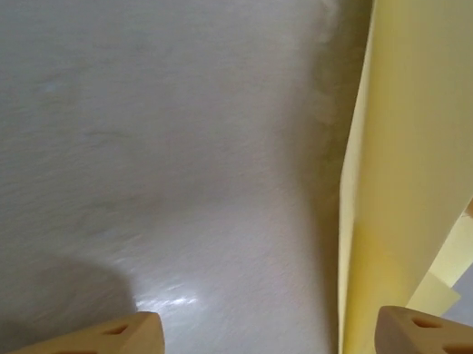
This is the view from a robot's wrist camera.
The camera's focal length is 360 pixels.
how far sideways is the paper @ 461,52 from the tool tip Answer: Right 0.062 meters.
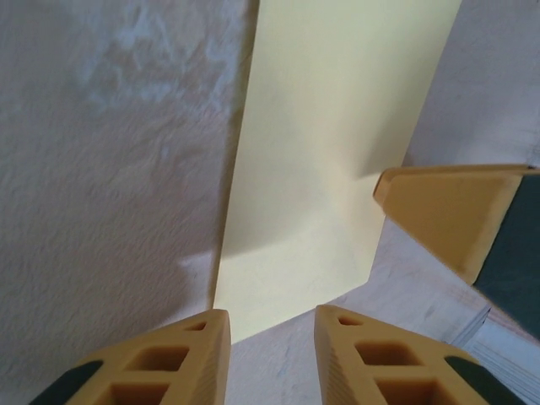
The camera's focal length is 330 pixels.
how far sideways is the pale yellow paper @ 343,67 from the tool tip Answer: Right 0.024 meters.
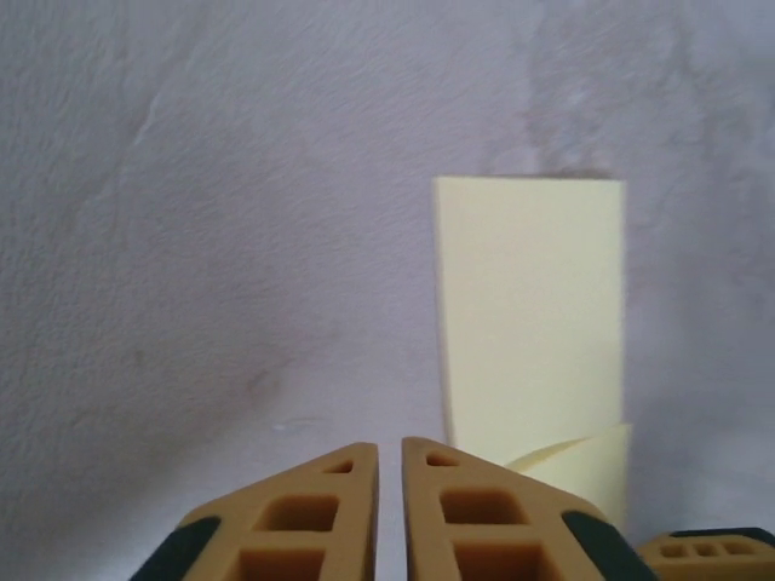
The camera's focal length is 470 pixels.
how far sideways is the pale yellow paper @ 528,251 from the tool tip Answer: Right 0.048 meters.
